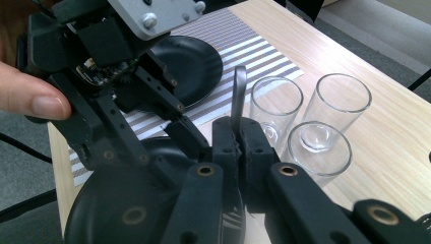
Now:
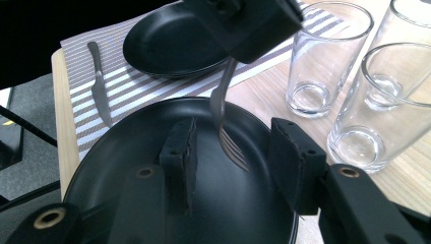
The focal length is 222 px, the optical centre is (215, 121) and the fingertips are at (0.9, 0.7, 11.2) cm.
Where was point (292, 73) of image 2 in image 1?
[253, 114]
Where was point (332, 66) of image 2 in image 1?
[285, 111]
